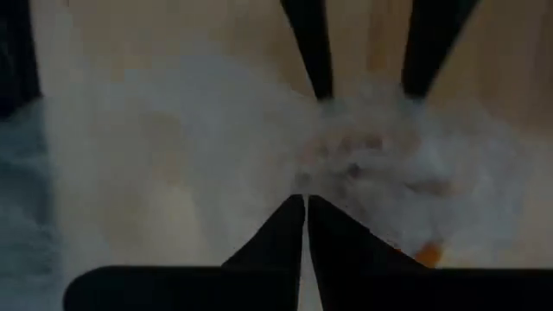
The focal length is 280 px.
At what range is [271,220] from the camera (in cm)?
7.9

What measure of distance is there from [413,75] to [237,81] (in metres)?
0.14

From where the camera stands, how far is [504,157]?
8.89 inches

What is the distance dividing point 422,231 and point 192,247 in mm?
194

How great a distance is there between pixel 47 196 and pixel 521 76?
39.7 centimetres

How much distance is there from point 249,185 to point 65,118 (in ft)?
0.52

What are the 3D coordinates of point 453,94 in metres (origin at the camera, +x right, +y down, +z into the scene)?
(0.140, -0.050, 0.222)

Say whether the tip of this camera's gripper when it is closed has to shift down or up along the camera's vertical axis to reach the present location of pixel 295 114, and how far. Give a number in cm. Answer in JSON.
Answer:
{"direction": "up", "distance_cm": 5.2}

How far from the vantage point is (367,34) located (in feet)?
0.71

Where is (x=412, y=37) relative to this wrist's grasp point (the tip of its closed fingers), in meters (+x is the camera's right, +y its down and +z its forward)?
(0.048, -0.070, 0.012)

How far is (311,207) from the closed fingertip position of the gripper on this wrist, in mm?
16

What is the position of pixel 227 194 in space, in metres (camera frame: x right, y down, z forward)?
(-0.041, 0.031, 0.230)

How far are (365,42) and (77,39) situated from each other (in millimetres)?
225

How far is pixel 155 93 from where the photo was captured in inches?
8.75

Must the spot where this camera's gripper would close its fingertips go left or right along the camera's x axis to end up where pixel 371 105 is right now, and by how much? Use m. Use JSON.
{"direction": "right", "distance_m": 0.064}

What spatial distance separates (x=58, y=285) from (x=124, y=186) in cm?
10.9

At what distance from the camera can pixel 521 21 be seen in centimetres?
21.6

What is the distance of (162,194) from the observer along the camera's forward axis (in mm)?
230

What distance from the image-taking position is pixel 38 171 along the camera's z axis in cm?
22.9

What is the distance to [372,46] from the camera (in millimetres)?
219

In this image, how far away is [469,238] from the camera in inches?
9.15

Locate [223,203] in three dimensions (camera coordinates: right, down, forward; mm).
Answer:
(-44, 38, 231)
